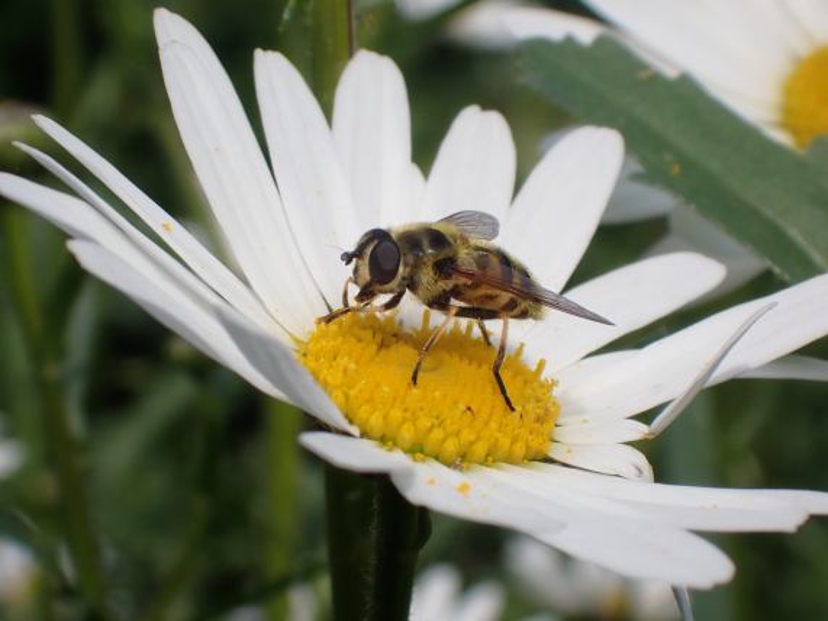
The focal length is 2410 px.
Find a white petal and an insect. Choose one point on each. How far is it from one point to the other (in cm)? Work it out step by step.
White petal: pixel (234, 171), depth ≈ 14.0 cm
Insect: pixel (451, 280), depth ≈ 14.4 cm
Difference across the image ≈ 1.4 cm
Depth difference = 14.4 − 14.0 = 0.4 cm
Distance = √(difference across the image² + depth difference²) = √(1.4² + 0.4²) = 1.5 cm
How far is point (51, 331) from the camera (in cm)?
16.2
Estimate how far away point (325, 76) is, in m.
0.145
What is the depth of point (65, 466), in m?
0.163
